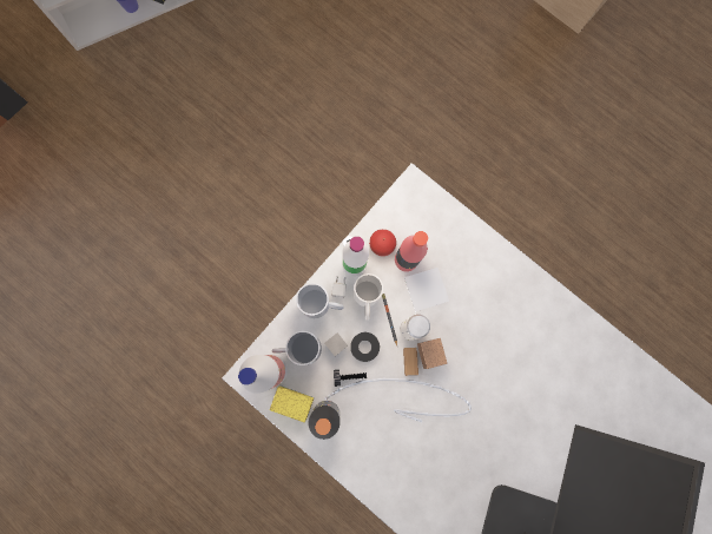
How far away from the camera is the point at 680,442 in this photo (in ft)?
3.780

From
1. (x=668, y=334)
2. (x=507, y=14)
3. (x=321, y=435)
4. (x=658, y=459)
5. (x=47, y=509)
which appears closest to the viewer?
(x=658, y=459)

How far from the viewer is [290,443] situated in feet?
5.816

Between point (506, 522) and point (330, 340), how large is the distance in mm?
582

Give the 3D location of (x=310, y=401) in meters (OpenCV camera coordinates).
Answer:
(-0.105, 0.310, 1.113)

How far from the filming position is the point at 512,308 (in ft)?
3.937

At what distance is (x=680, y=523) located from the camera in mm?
650

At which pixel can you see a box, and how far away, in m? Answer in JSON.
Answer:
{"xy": [432, 354], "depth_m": 1.122}

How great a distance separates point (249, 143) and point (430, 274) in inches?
44.11

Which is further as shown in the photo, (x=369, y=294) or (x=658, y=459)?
(x=369, y=294)

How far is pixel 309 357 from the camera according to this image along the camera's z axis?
3.808ft

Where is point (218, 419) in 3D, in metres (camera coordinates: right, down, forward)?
(-0.506, 0.560, 1.782)

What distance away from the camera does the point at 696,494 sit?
644 millimetres

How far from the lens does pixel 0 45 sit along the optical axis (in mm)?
2025

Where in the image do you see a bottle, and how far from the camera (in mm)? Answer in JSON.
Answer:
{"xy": [355, 256], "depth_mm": 1032}

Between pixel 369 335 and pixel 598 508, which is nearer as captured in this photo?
pixel 598 508

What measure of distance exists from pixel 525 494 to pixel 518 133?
1447 millimetres

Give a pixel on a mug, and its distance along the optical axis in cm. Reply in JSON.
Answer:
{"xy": [368, 291], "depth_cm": 119.4}

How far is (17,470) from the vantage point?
1.732 metres

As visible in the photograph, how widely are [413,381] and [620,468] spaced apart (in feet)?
1.541
